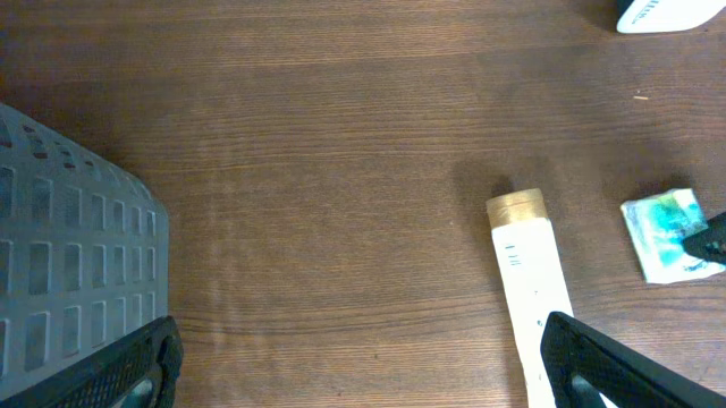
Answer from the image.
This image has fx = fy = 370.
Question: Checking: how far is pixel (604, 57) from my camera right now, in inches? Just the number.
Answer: 14.7

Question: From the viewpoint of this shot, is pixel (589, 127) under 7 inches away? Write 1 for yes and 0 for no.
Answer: 0

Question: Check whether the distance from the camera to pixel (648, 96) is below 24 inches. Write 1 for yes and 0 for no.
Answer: 1

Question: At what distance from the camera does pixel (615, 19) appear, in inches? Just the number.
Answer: 15.0

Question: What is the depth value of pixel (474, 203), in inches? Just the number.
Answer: 14.0

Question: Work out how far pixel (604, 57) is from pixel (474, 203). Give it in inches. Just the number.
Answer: 8.1

